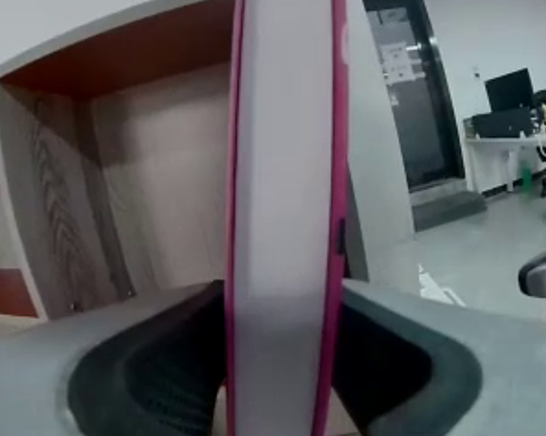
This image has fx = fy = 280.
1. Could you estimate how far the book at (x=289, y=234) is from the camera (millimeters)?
About 83 millimeters.
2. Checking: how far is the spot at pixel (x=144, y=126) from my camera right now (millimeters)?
About 280 millimeters.
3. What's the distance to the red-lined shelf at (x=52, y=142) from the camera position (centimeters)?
About 22 centimeters.
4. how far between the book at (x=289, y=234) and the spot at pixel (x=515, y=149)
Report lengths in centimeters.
About 401 centimeters.
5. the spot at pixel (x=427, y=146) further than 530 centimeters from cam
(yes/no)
No.
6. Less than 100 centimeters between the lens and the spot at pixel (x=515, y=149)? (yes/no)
No.
